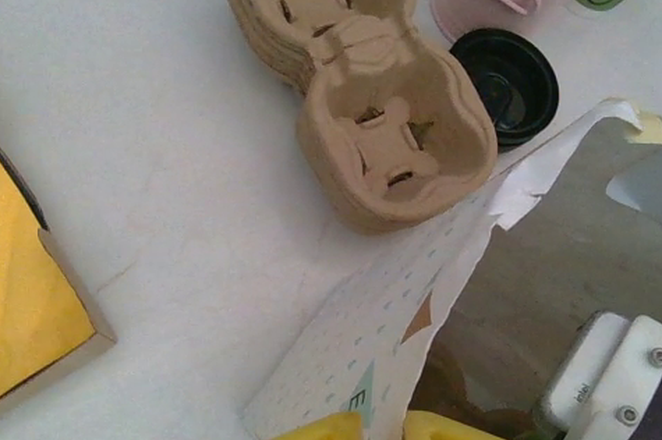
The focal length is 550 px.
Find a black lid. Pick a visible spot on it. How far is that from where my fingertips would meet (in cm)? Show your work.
Where the fingertips would meet: at (382, 439), depth ≈ 9.4 cm
Black lid: at (513, 77), depth ≈ 41.9 cm
Ahead = object depth - fingertip depth = 41.9 - 9.4 = 32.5 cm
Right of the fingertips ≈ 10.6 cm
Down from the fingertips ≈ -15.7 cm
Straight-line distance = sqrt(ahead^2 + right^2 + down^2) = sqrt(32.5^2 + 10.6^2 + (-15.7)^2) = 37.6 cm
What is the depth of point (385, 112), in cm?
36.2
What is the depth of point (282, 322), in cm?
34.9
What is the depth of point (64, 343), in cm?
28.9
